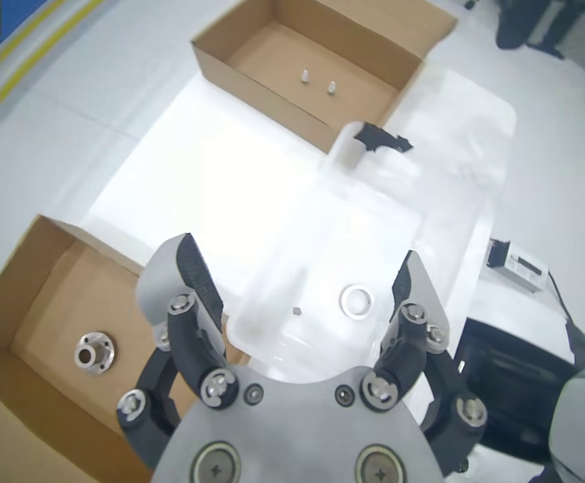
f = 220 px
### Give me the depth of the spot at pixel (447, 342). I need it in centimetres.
8 cm

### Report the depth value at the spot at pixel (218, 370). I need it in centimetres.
6 cm

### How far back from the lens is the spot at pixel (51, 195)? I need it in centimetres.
94 cm

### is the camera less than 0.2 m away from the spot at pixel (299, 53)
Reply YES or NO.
NO

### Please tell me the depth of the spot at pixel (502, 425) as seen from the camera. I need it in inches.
21 in

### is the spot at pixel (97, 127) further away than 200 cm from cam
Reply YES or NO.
NO

